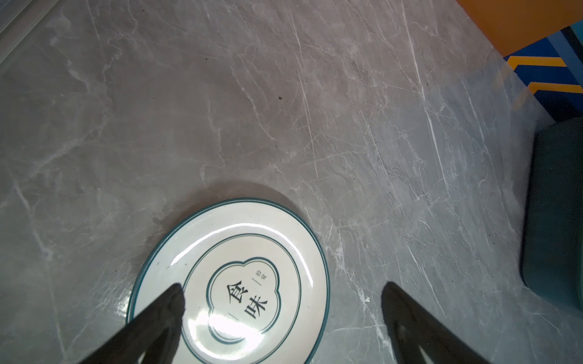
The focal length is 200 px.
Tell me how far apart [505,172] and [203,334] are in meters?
0.55

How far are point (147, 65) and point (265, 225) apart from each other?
181 mm

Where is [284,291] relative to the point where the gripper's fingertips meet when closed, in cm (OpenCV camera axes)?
(0.1, 5.9, 11.8)

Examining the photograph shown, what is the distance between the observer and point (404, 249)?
0.28 meters

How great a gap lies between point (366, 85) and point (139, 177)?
11.28 inches

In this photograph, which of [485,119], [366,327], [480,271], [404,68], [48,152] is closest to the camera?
[48,152]

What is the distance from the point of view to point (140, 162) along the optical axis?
0.18 m

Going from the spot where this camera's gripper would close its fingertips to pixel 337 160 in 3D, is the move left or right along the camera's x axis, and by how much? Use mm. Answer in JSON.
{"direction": "right", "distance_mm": 68}

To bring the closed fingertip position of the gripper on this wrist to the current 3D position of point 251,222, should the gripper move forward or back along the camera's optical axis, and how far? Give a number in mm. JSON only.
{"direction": "forward", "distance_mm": 107}

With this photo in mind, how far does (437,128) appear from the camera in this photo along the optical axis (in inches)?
12.78

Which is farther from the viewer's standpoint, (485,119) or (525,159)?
(525,159)

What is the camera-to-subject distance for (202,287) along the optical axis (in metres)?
0.19

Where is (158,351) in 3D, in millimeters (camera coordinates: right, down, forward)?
(-47, 60, 76)

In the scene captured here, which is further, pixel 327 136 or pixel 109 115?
pixel 327 136

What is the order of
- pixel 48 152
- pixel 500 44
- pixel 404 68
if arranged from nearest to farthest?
pixel 48 152 → pixel 404 68 → pixel 500 44

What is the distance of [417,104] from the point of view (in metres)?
0.31

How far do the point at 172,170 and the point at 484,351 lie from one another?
0.52 m

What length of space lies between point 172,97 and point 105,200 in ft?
0.34

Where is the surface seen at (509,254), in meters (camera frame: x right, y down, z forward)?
(0.406, 0.128, 0.367)

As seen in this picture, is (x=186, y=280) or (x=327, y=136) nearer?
(x=186, y=280)

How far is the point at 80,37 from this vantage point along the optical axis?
17.5 centimetres

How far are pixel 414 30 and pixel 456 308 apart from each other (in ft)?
1.34

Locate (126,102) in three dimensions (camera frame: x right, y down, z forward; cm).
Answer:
(-14.1, -6.3, 18.3)

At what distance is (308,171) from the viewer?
0.788 ft

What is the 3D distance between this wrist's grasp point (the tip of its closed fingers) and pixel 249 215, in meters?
0.11

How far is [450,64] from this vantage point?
1.146ft

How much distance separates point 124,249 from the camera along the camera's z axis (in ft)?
0.57
